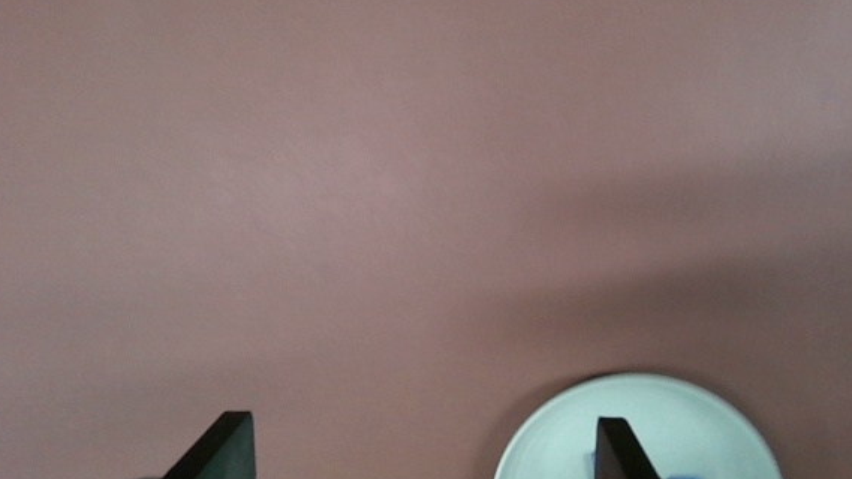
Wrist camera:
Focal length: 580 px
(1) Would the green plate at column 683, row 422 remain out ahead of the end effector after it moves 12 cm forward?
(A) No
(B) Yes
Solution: (B) Yes
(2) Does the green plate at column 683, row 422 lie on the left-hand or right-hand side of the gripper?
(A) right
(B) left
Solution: (A) right
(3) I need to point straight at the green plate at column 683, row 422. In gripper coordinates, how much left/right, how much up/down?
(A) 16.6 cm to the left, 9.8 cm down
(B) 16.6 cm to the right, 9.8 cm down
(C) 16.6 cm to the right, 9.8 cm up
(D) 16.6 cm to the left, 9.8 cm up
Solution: (B) 16.6 cm to the right, 9.8 cm down
